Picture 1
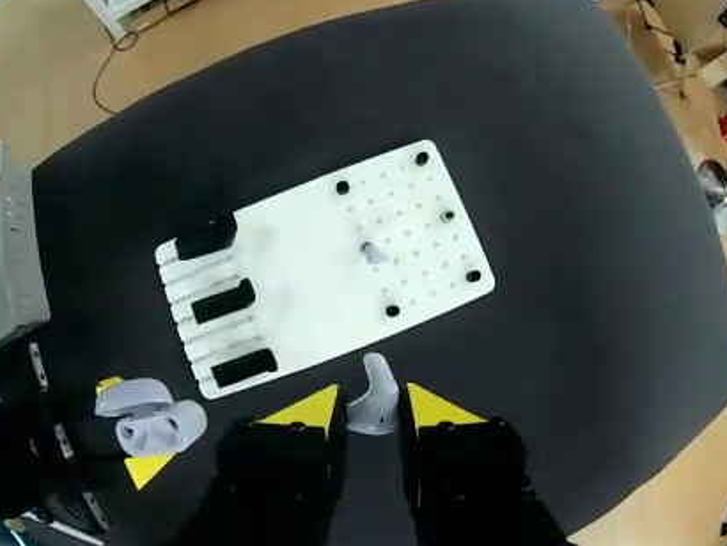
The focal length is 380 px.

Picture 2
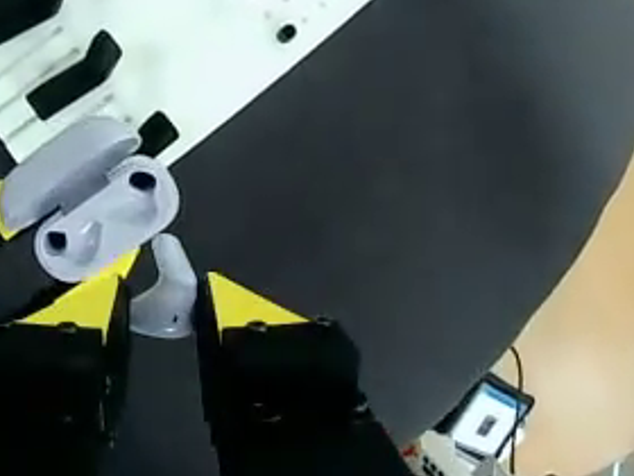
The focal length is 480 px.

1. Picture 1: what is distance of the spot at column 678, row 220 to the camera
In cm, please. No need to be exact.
35cm
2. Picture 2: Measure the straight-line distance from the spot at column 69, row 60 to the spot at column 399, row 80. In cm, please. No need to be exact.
24cm
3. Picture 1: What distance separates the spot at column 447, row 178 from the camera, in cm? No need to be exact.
34cm
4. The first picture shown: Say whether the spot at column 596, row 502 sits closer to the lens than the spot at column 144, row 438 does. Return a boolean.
false
